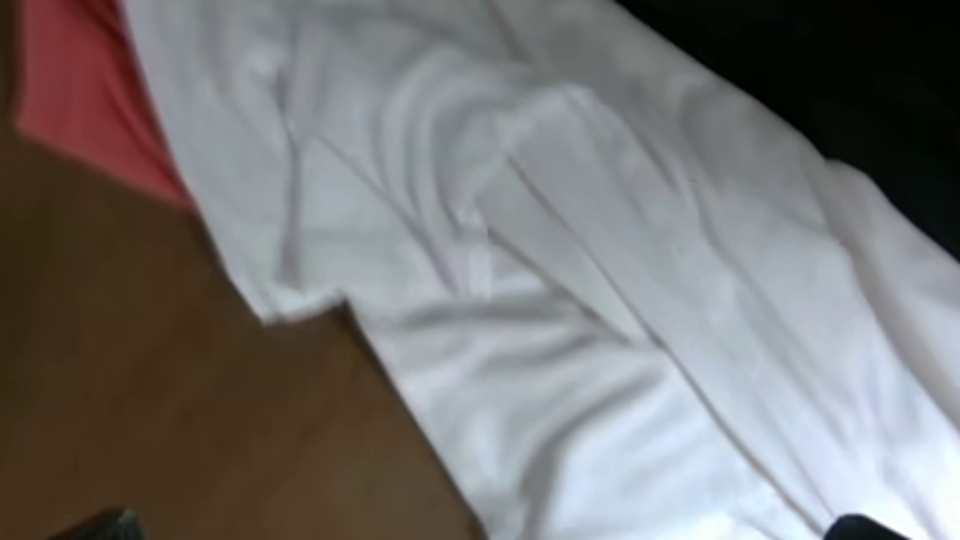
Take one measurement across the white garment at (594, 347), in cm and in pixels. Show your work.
Physical span ~ 20.1 cm
Edge pixels: (471, 503), (777, 118)
Span in the image = sqrt((777 - 471)**2 + (503 - 118)**2) = 492 px
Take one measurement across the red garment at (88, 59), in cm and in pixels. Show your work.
Physical span ~ 4.5 cm
Edge pixels: (20, 81), (129, 46)
Span in the image = sqrt((129 - 20)**2 + (81 - 46)**2) = 114 px
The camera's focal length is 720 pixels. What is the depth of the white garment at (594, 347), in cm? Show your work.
Depth = focal length * physical span / span in the image = 720 * 20.1 / 492 = 29.4 cm
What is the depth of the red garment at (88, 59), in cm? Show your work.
Depth = focal length * physical span / span in the image = 720 * 4.5 / 114 = 28.4 cm
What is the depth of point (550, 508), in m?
0.278
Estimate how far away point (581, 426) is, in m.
0.277
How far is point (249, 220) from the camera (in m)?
0.279
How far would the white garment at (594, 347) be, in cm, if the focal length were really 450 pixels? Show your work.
Depth = focal length * physical span / span in the image = 450 * 20.1 / 492 = 18.4 cm
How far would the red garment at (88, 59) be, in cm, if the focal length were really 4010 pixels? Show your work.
Depth = focal length * physical span / span in the image = 4010 * 4.5 / 114 = 158.3 cm
